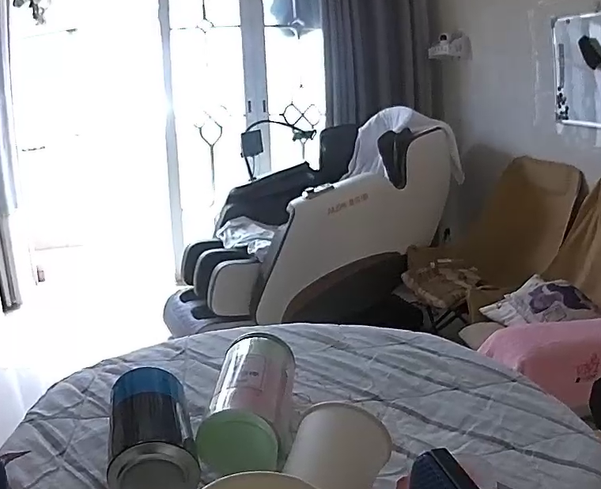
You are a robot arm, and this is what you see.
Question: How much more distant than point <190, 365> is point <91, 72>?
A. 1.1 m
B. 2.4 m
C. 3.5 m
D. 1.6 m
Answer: B

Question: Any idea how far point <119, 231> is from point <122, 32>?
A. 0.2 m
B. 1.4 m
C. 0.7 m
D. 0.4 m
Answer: B

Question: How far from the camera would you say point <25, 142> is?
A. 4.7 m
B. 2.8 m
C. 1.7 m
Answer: B

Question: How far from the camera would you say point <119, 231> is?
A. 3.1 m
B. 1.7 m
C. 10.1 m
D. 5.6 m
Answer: A

